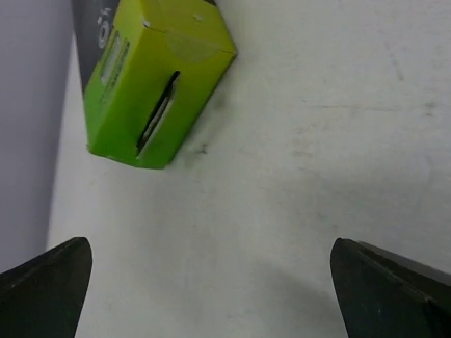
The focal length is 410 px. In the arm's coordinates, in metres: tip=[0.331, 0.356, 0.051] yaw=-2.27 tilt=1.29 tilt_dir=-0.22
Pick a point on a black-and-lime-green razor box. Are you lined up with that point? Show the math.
Black-and-lime-green razor box: pixel (156, 50)
Where the gripper would land if it went straight down: (296, 243)
Offset right in the picture: about -0.049 m
Offset up in the picture: about 0.096 m
Picture right, in the arm's axes = (cos(yaw), sin(yaw)) = (cos(-2.27), sin(-2.27)) = (-0.644, -0.765)
Picture up, in the arm's axes = (-sin(yaw), cos(yaw)) = (0.765, -0.644)
Move = offset right * picture right + offset up * picture up = -0.049 * (-0.644, -0.765) + 0.096 * (0.765, -0.644) = (0.105, -0.024) m
Target = tip + move = (0.331, 0.356) + (0.105, -0.024) = (0.436, 0.332) m
Length of the move = sqrt(0.105^2 + (-0.024)^2) = 0.108 m
Lined up (within 0.02 m)? 0.108 >= 0.02, so no
